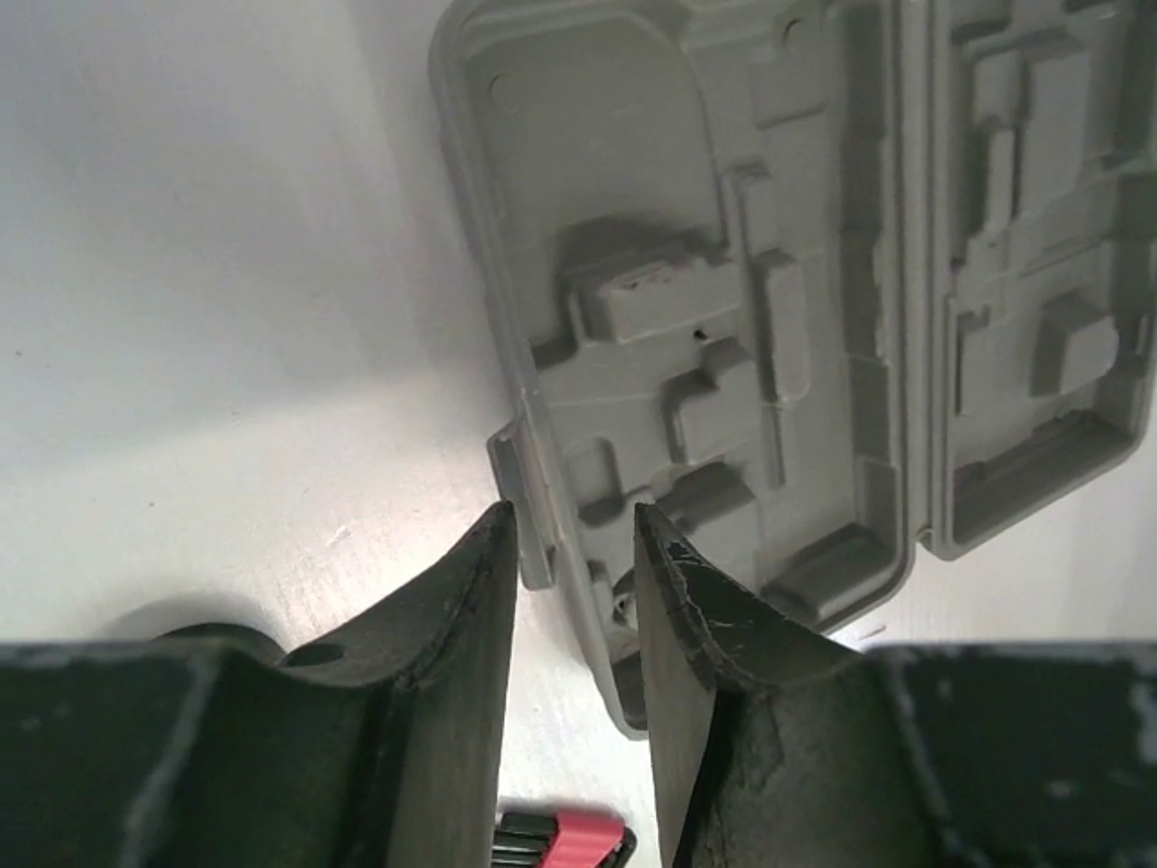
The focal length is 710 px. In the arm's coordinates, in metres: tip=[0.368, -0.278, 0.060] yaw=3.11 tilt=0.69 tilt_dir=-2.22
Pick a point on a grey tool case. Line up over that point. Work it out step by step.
Grey tool case: pixel (814, 254)
Spot straight below the gripper: (533, 485)
Offset right in the picture: about 0.093 m
Offset up in the picture: about 0.050 m
Picture right, in the arm's axes = (cos(yaw), sin(yaw)) = (cos(3.11), sin(3.11)) = (-1.000, 0.032)
Picture up, in the arm's axes = (-sin(yaw), cos(yaw)) = (-0.032, -1.000)
Move = offset right * picture right + offset up * picture up = 0.093 * (-1.000, 0.032) + 0.050 * (-0.032, -1.000) = (-0.095, -0.047) m
New position = tip + move = (0.368, -0.278) + (-0.095, -0.047) = (0.273, -0.325) m
Distance to move = sqrt((-0.095)^2 + (-0.047)^2) = 0.106 m
Lined up already (within 0.02 m)? 0.106 >= 0.02, so no
